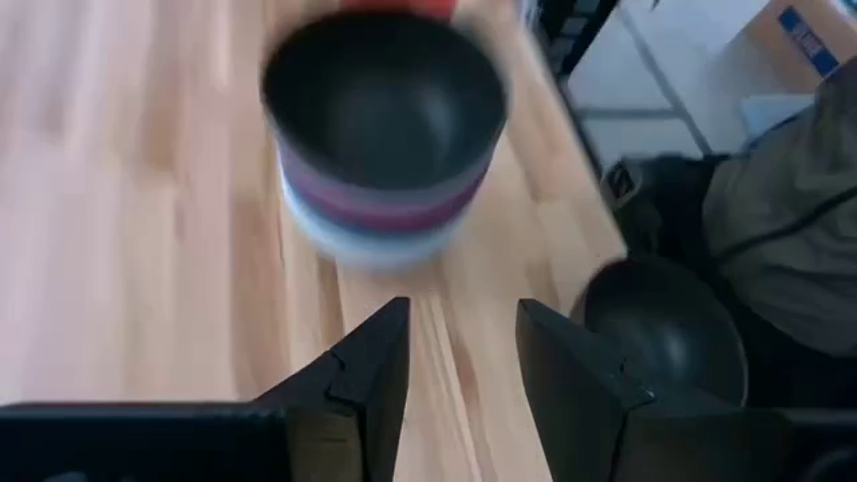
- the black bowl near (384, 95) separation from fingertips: 22.8 cm
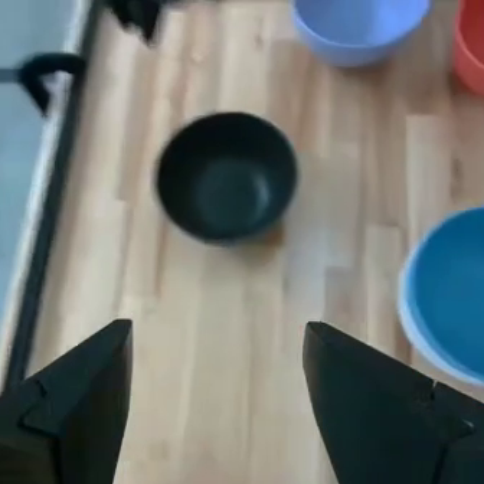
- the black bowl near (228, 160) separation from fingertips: 44.1 cm
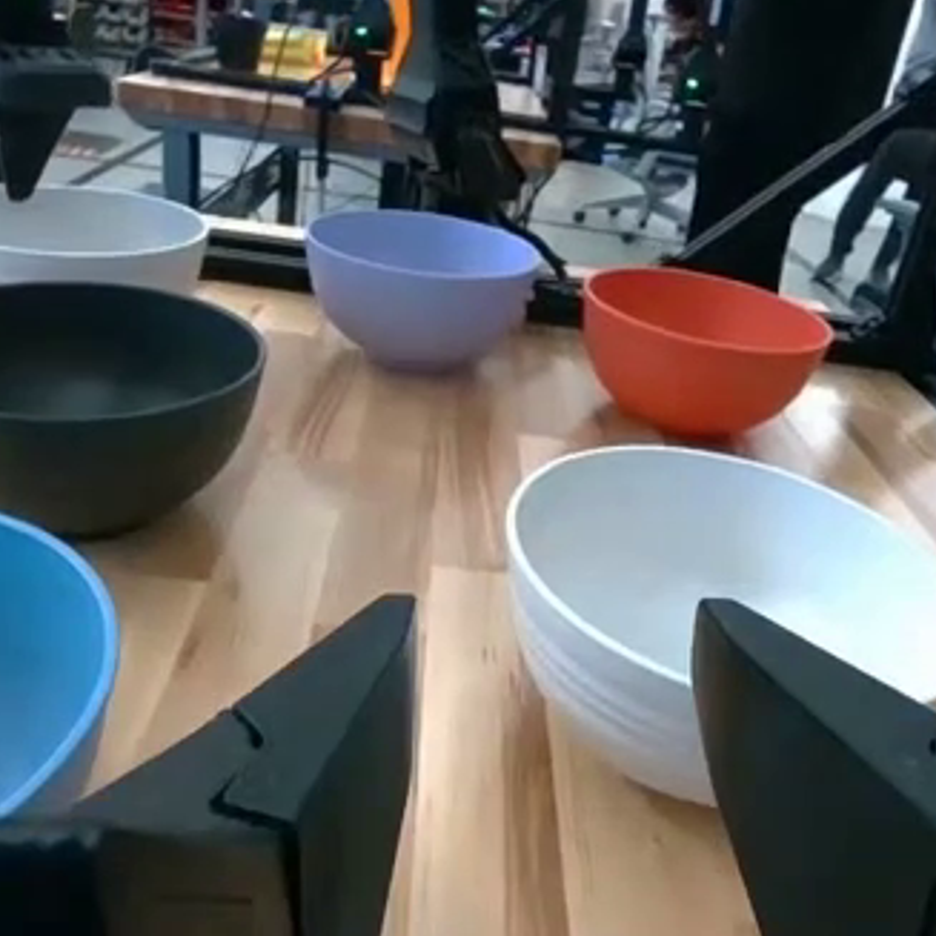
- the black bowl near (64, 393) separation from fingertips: 37.4 cm
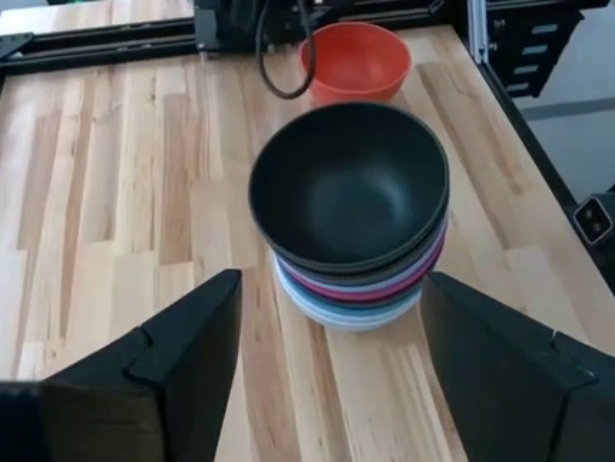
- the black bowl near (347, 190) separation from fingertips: 29.4 cm
